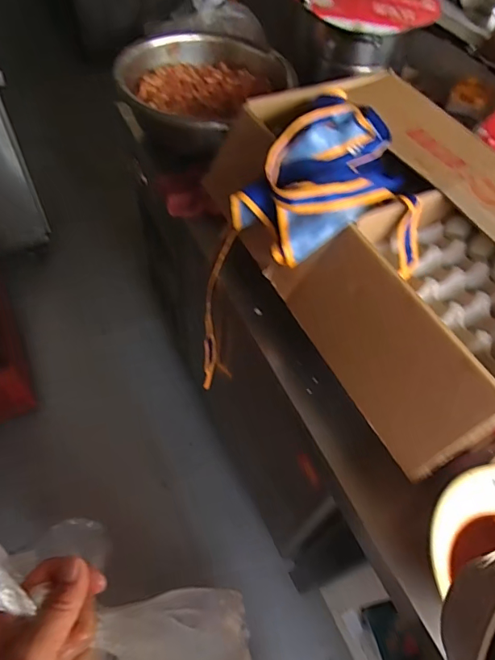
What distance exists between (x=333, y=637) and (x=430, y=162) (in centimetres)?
110.5

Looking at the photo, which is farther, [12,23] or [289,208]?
[12,23]

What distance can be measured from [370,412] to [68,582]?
1.277ft

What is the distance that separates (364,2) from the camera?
95.6cm

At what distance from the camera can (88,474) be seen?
5.300 ft

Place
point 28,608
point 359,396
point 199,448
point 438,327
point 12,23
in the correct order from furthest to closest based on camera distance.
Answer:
point 12,23
point 199,448
point 359,396
point 438,327
point 28,608

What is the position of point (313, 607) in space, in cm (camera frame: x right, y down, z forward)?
(16.7, 70.5, 115.6)

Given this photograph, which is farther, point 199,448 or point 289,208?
point 199,448

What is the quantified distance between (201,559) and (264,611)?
0.213 meters

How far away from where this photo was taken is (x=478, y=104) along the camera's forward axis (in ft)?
3.327

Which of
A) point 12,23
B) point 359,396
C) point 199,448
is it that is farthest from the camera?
point 12,23

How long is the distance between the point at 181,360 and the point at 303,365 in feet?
2.447

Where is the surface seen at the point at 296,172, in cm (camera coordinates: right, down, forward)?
(7.0, -22.8, 65.5)

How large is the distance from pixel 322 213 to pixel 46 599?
504mm

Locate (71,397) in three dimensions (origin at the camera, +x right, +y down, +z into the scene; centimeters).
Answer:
(-70.4, 26.9, 181.4)

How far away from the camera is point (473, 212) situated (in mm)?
614

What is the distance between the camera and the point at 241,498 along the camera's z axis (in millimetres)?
1273

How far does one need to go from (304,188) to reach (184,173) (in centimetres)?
41.4

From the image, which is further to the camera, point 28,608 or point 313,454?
point 313,454

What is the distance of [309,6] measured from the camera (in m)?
0.917

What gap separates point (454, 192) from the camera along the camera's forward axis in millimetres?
632

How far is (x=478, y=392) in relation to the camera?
1.562 ft

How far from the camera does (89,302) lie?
6.389ft
